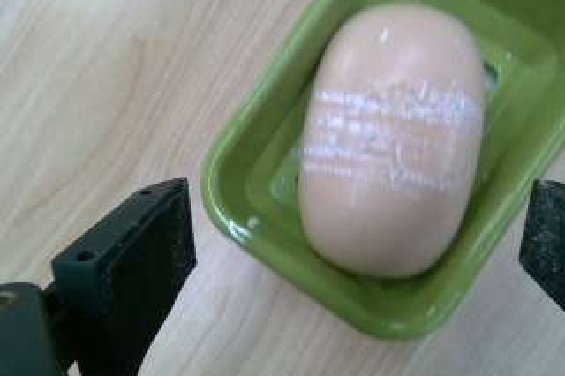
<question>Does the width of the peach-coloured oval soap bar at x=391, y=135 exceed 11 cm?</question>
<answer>No.</answer>
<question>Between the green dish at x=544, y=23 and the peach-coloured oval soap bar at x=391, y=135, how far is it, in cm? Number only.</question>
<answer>7.5</answer>
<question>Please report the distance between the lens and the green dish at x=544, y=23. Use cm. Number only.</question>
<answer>13.5</answer>
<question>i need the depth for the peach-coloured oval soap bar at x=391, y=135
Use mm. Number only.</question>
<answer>117</answer>
